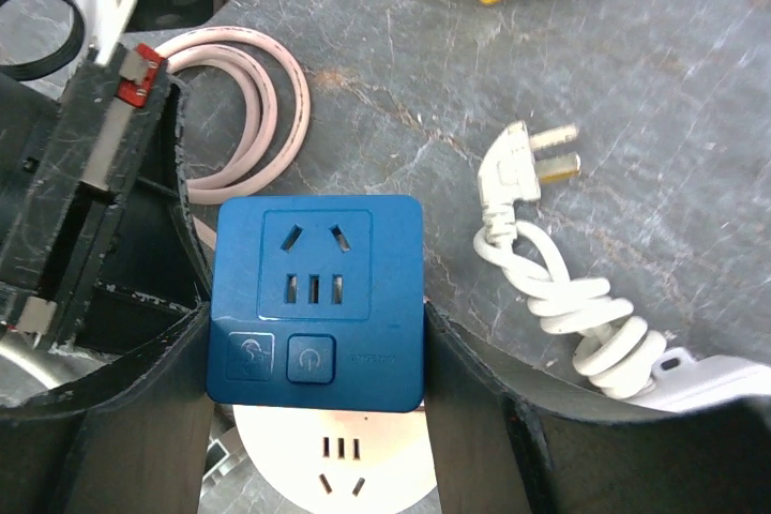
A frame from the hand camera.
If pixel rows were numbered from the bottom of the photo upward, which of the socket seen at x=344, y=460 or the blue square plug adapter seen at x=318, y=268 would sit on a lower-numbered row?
the socket
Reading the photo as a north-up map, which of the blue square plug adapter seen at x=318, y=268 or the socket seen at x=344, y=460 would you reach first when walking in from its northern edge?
the blue square plug adapter
